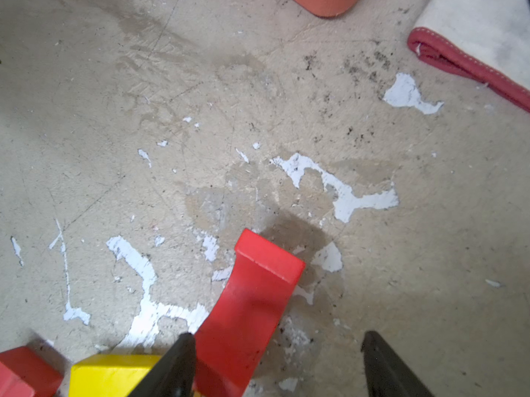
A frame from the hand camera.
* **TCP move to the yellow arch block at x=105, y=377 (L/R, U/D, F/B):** left: 8 centimetres, down: 3 centimetres and forward: 1 centimetre
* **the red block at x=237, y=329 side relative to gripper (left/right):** left
